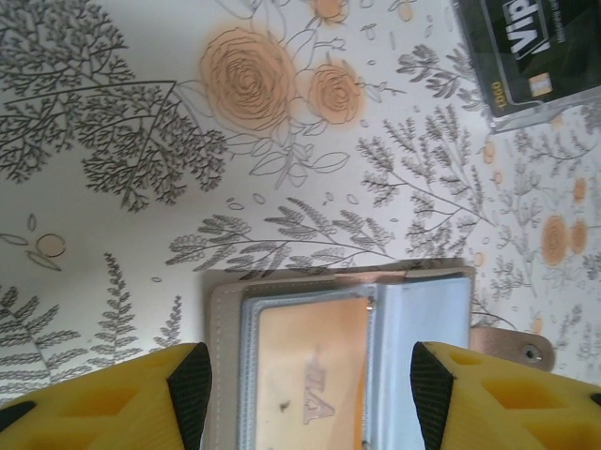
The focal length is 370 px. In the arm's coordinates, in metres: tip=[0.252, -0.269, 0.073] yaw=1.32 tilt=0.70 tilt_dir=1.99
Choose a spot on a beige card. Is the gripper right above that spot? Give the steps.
Beige card: at (309, 375)
Where the gripper would land: (236, 315)
Error right in the image ≈ 0.030 m
Error up in the image ≈ -0.030 m
Image right, in the arm's axes = (cos(yaw), sin(yaw)) = (cos(1.32), sin(1.32)) = (0.248, 0.969)
Image up, in the arm's axes = (-sin(yaw), cos(yaw)) = (-0.969, 0.248)
Move = error right × image right + error up × image up = 0.030 × (0.248, 0.969) + (-0.030) × (-0.969, 0.248) = (0.037, 0.022) m
New position = tip + move = (0.252, -0.269) + (0.037, 0.022) = (0.289, -0.247) m
Length of the move = √(0.037² + 0.022²) = 0.043 m
Lined up (within 0.02 m)? 0.043 ≥ 0.02, so no
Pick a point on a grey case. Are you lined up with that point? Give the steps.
Grey case: at (224, 356)
Where the gripper would land: (236, 315)
Error right in the image ≈ -0.004 m
Error up in the image ≈ -0.016 m
Image right, in the arm's axes = (cos(yaw), sin(yaw)) = (cos(1.32), sin(1.32)) = (0.248, 0.969)
Image up, in the arm's axes = (-sin(yaw), cos(yaw)) = (-0.969, 0.248)
Move = error right × image right + error up × image up = -0.004 × (0.248, 0.969) + (-0.016) × (-0.969, 0.248) = (0.015, -0.008) m
New position = tip + move = (0.252, -0.269) + (0.015, -0.008) = (0.267, -0.277) m
Length of the move = √(0.015² + (-0.008)²) = 0.017 m
Lined up (within 0.02 m)? 0.017 < 0.02, so yes
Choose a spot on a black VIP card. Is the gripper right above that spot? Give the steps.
Black VIP card: at (526, 46)
Where the gripper would land: (236, 315)
Error right in the image ≈ 0.161 m
Error up in the image ≈ 0.126 m
Image right, in the arm's axes = (cos(yaw), sin(yaw)) = (cos(1.32), sin(1.32)) = (0.248, 0.969)
Image up, in the arm's axes = (-sin(yaw), cos(yaw)) = (-0.969, 0.248)
Move = error right × image right + error up × image up = 0.161 × (0.248, 0.969) + 0.126 × (-0.969, 0.248) = (-0.082, 0.187) m
New position = tip + move = (0.252, -0.269) + (-0.082, 0.187) = (0.170, -0.082) m
Length of the move = √((-0.082)² + 0.187²) = 0.204 m
Lined up (within 0.02 m)? 0.204 ≥ 0.02, so no
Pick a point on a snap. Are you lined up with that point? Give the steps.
Snap: at (532, 352)
Where the gripper would land: (236, 315)
Error right in the image ≈ 0.163 m
Error up in the image ≈ -0.044 m
Image right, in the arm's axes = (cos(yaw), sin(yaw)) = (cos(1.32), sin(1.32)) = (0.248, 0.969)
Image up, in the arm's axes = (-sin(yaw), cos(yaw)) = (-0.969, 0.248)
Move = error right × image right + error up × image up = 0.163 × (0.248, 0.969) + (-0.044) × (-0.969, 0.248) = (0.083, 0.147) m
New position = tip + move = (0.252, -0.269) + (0.083, 0.147) = (0.335, -0.122) m
Length of the move = √(0.083² + 0.147²) = 0.169 m
Lined up (within 0.02 m)? 0.169 ≥ 0.02, so no
